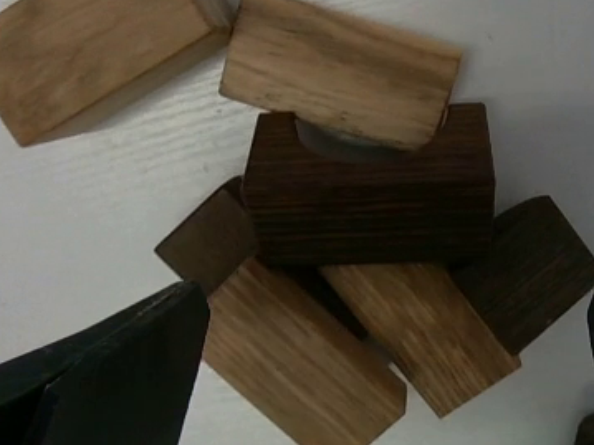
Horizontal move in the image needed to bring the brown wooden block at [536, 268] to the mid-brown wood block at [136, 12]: left.
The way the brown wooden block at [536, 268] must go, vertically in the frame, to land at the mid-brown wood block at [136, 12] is up.
